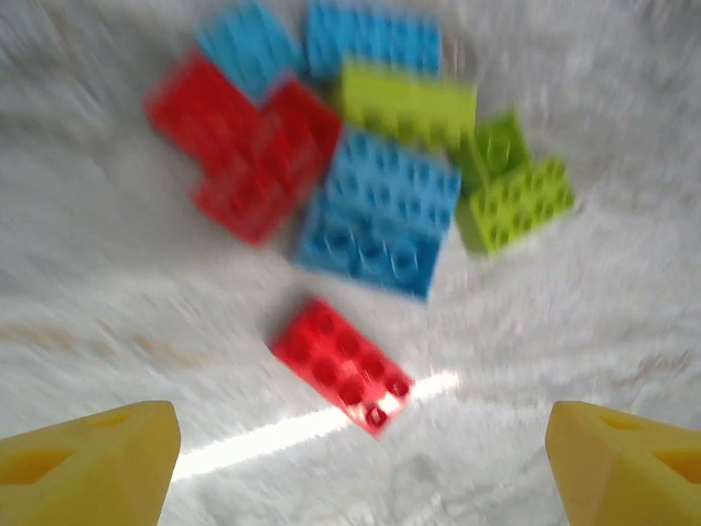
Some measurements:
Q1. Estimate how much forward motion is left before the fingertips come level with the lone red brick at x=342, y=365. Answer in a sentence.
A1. The approach-axis offset between the TCP and the lone red brick at x=342, y=365 is 3.3 in.

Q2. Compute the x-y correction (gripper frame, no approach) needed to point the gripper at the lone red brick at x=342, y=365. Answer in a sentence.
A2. In the gripper frame, pointing the fingers straight at the lone red brick at x=342, y=365 calls for a shift of 0.3 in left and 2.0 in down.

